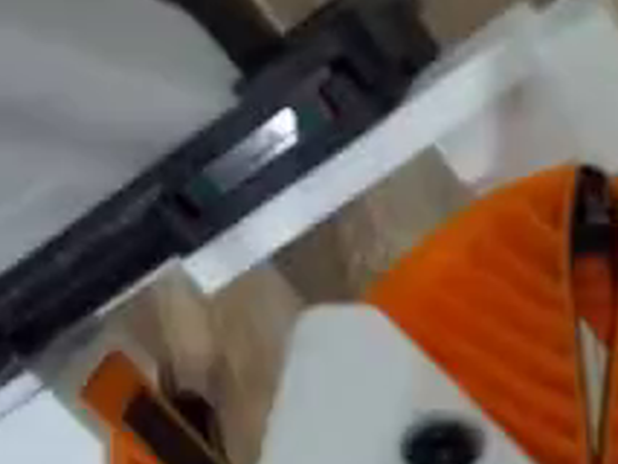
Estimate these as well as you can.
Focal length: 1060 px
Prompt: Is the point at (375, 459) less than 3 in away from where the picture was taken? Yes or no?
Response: No.

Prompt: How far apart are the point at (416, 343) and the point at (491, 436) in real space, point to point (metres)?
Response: About 0.024 m.

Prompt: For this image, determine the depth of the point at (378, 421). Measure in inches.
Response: 5.7 in, roughly.

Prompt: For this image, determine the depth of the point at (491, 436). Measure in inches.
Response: Close to 5.5 in.

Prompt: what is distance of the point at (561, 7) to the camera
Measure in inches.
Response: Roughly 7.6 in from the viewpoint.

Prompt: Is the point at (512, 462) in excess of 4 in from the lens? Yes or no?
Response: Yes.

